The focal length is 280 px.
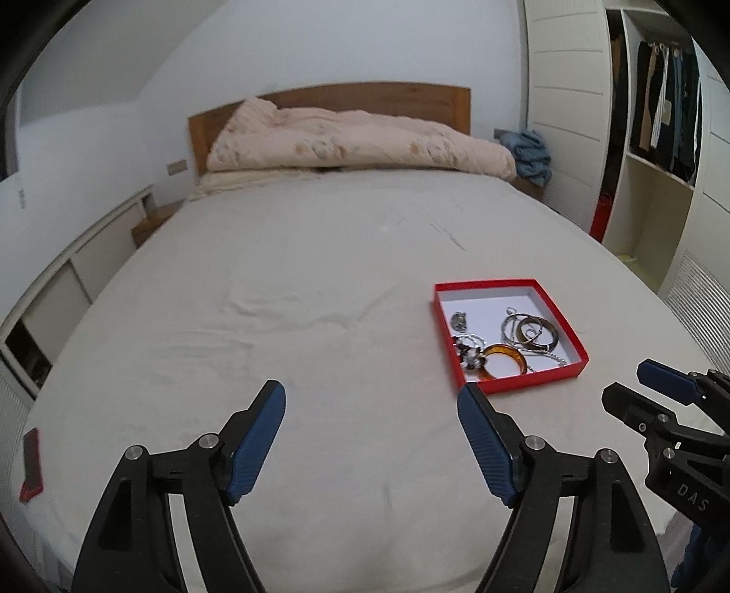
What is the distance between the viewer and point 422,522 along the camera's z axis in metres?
0.222

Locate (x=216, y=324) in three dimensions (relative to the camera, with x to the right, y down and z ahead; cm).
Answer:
(-28.5, 2.5, 46.4)

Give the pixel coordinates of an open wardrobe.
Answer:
(661, 114)

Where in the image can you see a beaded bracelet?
[472,358]

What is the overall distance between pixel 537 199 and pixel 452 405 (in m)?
1.857

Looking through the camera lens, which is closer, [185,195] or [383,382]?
[383,382]

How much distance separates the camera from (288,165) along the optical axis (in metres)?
1.235

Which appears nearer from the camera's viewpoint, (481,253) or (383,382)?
(383,382)

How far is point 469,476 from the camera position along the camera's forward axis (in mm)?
256

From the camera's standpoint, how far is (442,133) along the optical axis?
1.259 metres

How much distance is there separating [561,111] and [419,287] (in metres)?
1.762

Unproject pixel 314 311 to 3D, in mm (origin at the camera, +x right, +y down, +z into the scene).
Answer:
(-99, 2, 482)

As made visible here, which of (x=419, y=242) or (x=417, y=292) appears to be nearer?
(x=417, y=292)

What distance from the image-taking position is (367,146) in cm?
118.9

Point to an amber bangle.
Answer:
[502,349]

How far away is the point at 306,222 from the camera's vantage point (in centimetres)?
79.9

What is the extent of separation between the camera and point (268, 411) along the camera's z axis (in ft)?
0.306

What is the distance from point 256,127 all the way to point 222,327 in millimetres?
1352

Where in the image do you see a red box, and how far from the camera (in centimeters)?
(534, 378), 32.0 centimeters

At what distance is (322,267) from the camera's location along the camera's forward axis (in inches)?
23.31

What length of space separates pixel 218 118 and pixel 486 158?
1620 millimetres

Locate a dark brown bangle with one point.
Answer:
(552, 330)
